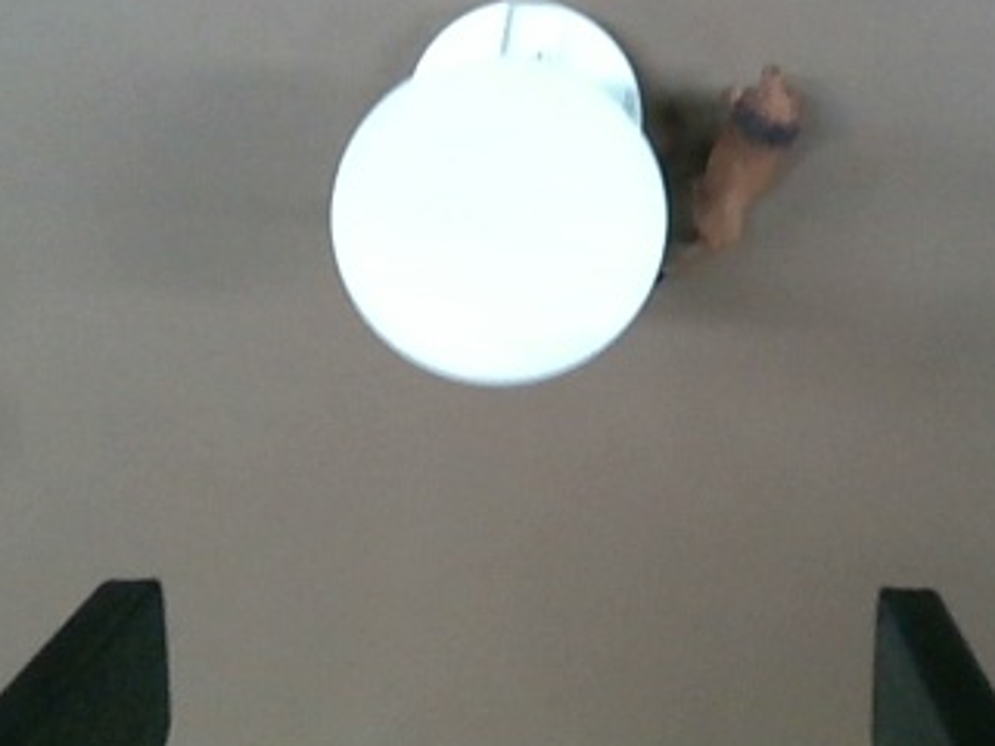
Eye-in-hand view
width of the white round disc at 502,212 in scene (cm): 11.6
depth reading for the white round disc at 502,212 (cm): 41.8
